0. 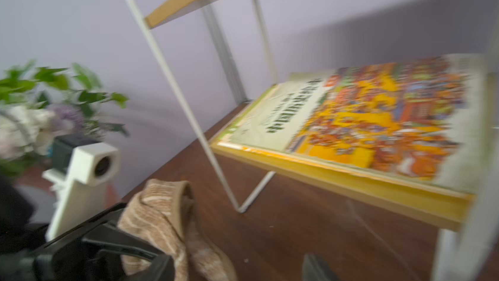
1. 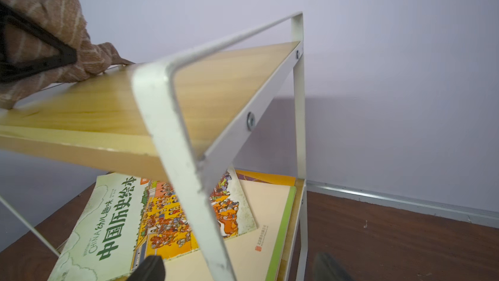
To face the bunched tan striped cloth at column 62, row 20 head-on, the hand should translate 17 centimeters left and 10 centimeters up.
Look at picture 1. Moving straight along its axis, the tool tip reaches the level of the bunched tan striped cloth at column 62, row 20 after 17 centimeters.
